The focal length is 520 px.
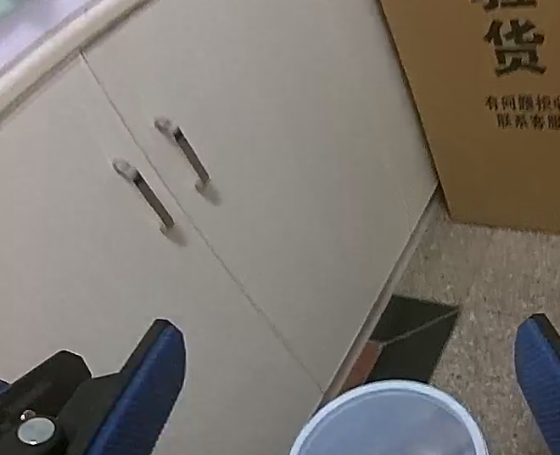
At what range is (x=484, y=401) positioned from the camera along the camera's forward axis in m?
0.812

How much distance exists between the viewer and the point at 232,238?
0.675 metres

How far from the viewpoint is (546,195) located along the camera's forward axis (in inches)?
36.15

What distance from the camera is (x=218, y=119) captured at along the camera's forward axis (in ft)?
2.063

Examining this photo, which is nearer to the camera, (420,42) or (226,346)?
(226,346)

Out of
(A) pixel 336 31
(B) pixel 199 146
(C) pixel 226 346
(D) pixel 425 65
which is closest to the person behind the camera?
(B) pixel 199 146

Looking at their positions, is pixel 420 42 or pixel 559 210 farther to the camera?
pixel 559 210

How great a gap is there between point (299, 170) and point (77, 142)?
1.166 ft

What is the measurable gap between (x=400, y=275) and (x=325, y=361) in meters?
0.297

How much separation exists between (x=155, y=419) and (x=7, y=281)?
1.388 ft

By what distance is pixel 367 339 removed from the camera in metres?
0.994

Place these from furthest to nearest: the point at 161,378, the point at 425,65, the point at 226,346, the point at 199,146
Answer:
the point at 425,65
the point at 226,346
the point at 199,146
the point at 161,378

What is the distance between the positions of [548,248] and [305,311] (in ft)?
1.722

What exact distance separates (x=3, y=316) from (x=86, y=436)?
0.444 metres

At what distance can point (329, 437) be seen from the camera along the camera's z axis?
25.92 inches

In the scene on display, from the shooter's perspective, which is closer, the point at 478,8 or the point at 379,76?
the point at 478,8

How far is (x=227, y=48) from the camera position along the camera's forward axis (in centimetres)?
62.3

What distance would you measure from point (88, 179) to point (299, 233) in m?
0.353

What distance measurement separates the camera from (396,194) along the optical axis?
0.986 meters

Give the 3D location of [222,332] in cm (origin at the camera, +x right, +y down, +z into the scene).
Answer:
(-7.7, 13.8, 68.2)

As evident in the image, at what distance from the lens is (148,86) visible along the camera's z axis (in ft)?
1.790

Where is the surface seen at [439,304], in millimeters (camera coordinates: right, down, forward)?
(313, 155, 996)

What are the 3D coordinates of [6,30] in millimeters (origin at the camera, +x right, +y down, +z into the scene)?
(-321, -214, 511)
